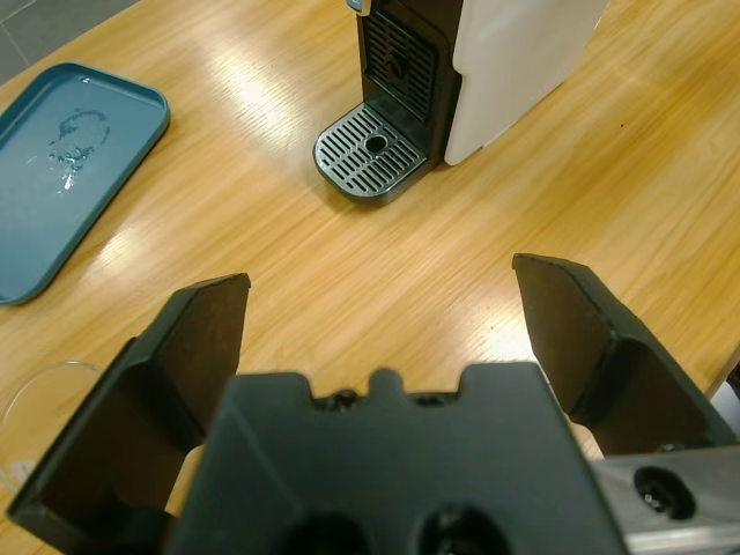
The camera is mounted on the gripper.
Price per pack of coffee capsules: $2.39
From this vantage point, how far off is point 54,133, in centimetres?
33.1

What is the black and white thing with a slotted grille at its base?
It looks like a capsule coffee machine.

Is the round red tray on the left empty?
The tray on the left is actually blue and rectangular, and it holds no objects, just what look like wet marks.

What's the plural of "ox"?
Oxen

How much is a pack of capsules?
A pack of coffee capsules costs $2.39.

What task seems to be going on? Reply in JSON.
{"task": "unclear, possibly making or serving coffee", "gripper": "open and empty"}

